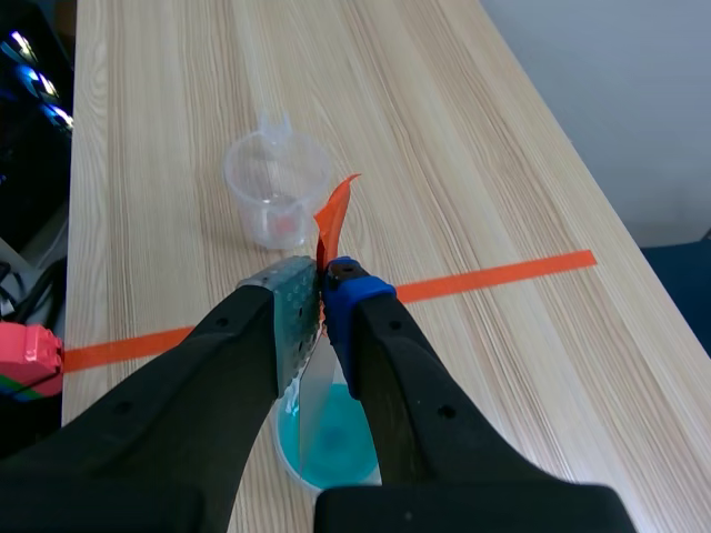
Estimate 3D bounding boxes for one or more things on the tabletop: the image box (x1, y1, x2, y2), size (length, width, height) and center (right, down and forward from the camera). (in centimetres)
clear plastic cup: [223, 114, 331, 250], [11.5, 9.3, 8.1], [-7.1, -8.1, 43.0] cm

